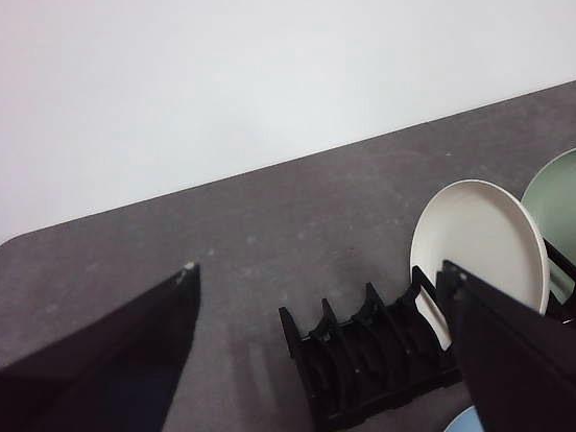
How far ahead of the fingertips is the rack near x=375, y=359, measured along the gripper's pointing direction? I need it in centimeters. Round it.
32
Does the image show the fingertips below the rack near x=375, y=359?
no
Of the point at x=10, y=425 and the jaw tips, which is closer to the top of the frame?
the jaw tips
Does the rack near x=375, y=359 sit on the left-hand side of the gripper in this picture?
no
